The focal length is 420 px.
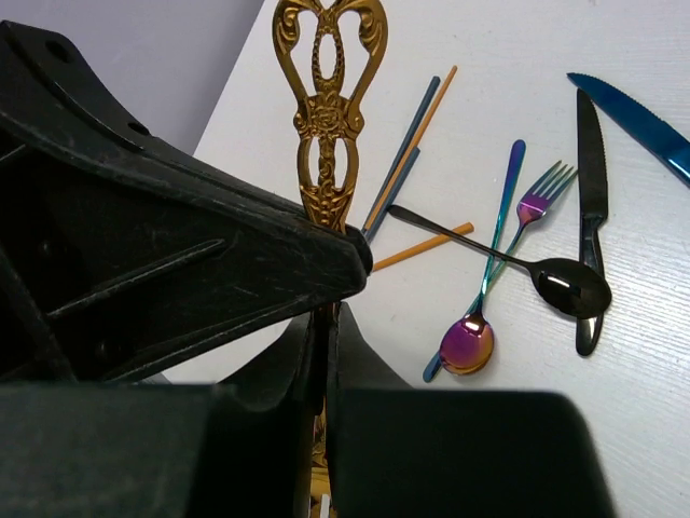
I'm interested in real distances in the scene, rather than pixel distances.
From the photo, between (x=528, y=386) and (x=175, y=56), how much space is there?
66.4 cm

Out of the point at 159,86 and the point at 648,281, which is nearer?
the point at 648,281

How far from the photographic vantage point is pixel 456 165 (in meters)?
0.396

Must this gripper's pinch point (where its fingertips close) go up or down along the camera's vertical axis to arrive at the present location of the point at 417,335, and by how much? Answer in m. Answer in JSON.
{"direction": "down", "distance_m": 0.044}

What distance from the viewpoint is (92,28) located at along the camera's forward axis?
1.840 ft

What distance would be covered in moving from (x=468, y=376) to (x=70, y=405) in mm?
332

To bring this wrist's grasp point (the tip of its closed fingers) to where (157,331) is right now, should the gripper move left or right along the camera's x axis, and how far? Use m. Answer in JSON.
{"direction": "left", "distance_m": 0.044}

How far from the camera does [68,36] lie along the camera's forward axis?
546mm

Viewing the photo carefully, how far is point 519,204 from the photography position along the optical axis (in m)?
0.336

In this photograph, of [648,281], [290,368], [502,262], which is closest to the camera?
[290,368]

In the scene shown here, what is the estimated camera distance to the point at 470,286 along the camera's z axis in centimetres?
35.6

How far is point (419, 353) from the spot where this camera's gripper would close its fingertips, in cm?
23.5

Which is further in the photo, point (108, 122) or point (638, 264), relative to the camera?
point (638, 264)

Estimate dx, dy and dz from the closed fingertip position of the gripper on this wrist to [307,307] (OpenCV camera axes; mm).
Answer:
(-3, -6, -42)

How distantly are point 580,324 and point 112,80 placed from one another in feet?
2.152

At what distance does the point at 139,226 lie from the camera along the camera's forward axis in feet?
0.345

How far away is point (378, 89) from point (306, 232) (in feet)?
1.398

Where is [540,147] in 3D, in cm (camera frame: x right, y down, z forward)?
(16.5, -10.0, 35.5)

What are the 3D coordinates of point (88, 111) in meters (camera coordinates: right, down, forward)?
(-0.068, -0.041, 0.111)

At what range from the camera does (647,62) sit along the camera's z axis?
0.324m

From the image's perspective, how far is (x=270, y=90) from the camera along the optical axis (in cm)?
60.4

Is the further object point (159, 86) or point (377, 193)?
point (159, 86)

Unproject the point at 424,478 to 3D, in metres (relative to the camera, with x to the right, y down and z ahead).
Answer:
(0.006, 0.015, 0.030)

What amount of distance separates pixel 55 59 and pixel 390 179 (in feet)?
1.109

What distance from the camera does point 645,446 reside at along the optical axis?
26.3 centimetres

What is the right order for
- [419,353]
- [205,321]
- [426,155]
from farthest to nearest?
1. [426,155]
2. [419,353]
3. [205,321]

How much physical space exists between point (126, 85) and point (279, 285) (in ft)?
2.115
